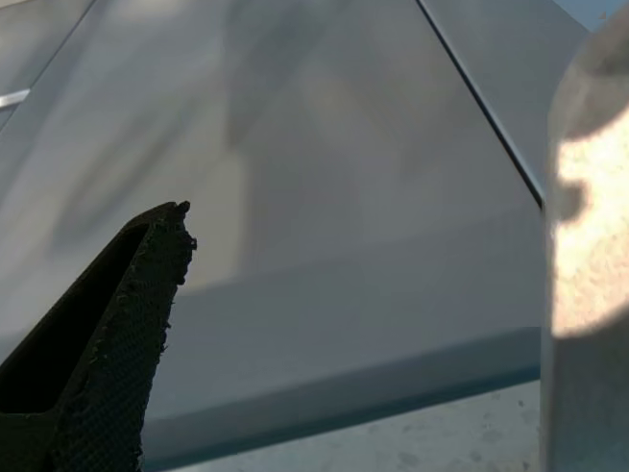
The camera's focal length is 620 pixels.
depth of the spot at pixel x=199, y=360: 21.7 centimeters.
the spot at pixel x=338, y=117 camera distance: 32.6 centimeters.
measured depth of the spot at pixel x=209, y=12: 53.0 centimeters.
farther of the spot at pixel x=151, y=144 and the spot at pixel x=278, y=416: The spot at pixel x=151, y=144.
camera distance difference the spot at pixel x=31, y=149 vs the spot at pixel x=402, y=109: 8.2 centimeters.
